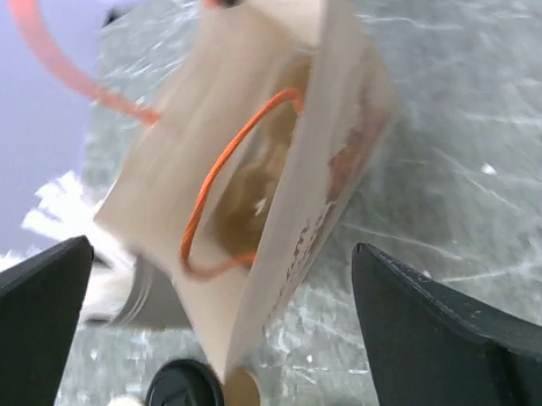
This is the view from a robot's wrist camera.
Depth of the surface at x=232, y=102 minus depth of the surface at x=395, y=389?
18.4 centimetres
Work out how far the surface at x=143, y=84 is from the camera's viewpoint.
73.7 centimetres
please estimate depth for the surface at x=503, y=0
43.6 centimetres
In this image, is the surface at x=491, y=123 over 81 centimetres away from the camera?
no
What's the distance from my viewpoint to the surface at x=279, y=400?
47.0 centimetres
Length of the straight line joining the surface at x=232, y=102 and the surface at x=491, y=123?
25.2 centimetres
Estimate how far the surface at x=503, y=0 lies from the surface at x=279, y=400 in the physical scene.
44.7 centimetres
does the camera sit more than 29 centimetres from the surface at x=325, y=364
yes
